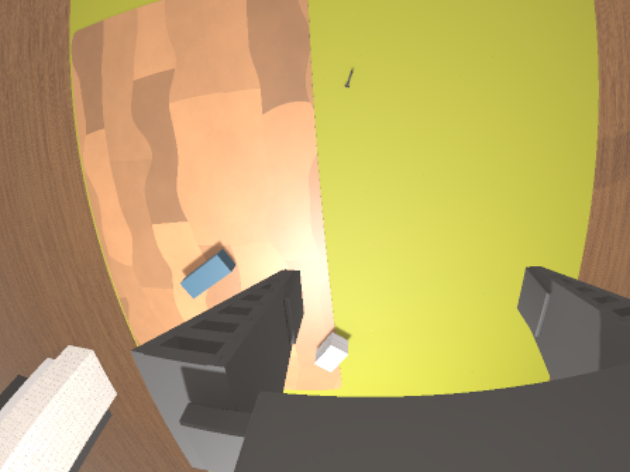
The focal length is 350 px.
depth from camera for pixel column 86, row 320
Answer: roughly 164.7 centimeters
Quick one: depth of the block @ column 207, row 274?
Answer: roughly 44.3 centimeters
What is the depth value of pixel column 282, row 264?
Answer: roughly 44.8 centimeters
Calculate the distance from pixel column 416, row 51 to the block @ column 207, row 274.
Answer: roughly 37.2 centimeters
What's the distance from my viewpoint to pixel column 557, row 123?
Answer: roughly 33.9 centimeters
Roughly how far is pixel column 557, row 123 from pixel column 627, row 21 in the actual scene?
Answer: roughly 128.1 centimeters
